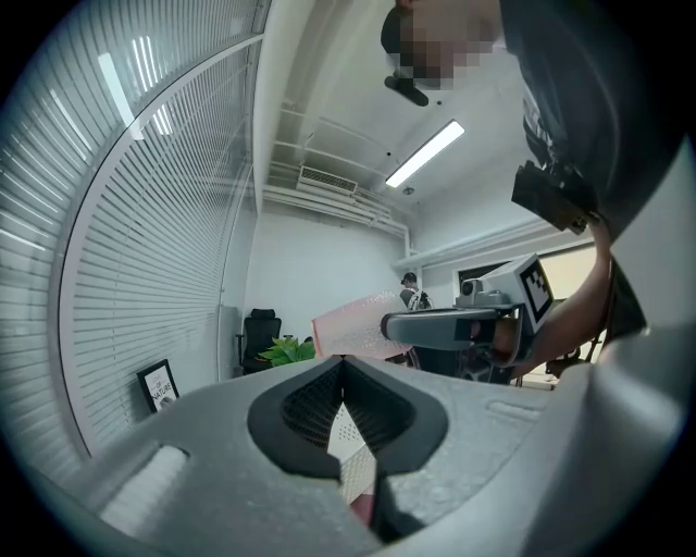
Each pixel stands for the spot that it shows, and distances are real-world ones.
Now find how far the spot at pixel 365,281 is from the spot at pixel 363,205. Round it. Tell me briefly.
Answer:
Just about 5 ft.
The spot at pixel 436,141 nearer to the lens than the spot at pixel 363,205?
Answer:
Yes
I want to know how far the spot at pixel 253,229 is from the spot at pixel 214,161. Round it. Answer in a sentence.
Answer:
That's roughly 5 ft.
